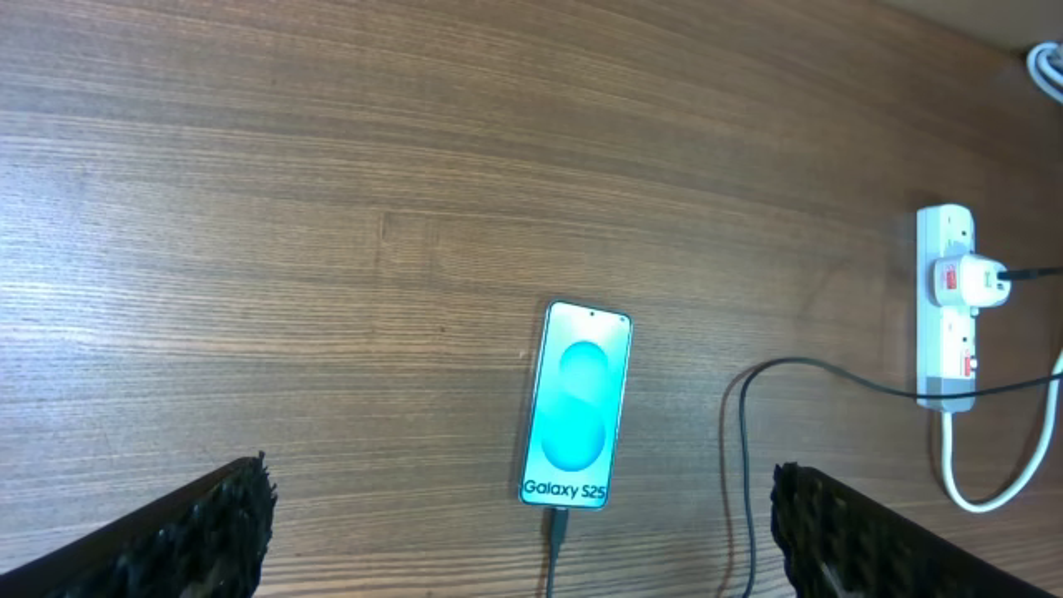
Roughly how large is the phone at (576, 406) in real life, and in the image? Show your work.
Physical size ≈ 14.4 cm
Edge pixels: (562, 505), (591, 308)
Apparent size = √((591 − 562)² + (505 − 308)²) = 199 px
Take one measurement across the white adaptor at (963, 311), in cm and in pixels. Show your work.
Physical size ≈ 18.4 cm
Edge pixels: (963, 208), (963, 391)
Apparent size = 391 − 208 = 183 px
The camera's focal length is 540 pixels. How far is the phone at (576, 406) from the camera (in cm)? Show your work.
Distance = focal length × physical size ÷ apparent size = 540 × 14.4 ÷ 199 = 39.1 cm
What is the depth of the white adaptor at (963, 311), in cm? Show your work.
Distance = focal length × physical size ÷ apparent size = 540 × 18.4 ÷ 183 = 54.3 cm
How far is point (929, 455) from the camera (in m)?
0.539
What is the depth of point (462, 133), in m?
0.385
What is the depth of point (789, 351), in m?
0.481
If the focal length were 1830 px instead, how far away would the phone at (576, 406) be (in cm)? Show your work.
Distance = focal length × physical size ÷ apparent size = 1830 × 14.4 ÷ 199 = 132.4 cm
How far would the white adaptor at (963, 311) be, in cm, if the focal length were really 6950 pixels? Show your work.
Distance = focal length × physical size ÷ apparent size = 6950 × 18.4 ÷ 183 = 698.8 cm
